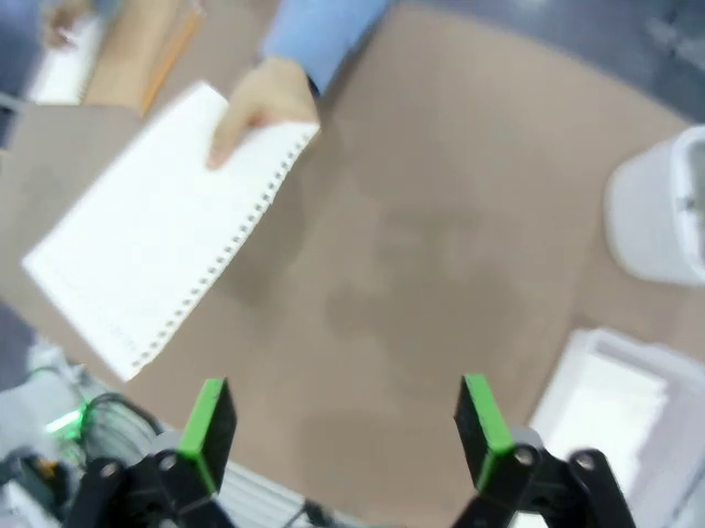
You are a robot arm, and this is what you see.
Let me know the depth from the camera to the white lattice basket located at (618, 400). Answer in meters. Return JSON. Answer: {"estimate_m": 0.357}
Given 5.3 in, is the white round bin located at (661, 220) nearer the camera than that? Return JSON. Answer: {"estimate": false}
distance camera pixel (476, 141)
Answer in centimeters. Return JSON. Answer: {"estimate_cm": 38.4}
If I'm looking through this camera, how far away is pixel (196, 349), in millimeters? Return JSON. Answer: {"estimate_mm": 445}
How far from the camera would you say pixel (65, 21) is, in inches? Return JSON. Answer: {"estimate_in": 15.6}
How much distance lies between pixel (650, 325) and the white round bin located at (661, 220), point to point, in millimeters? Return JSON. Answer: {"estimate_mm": 164}
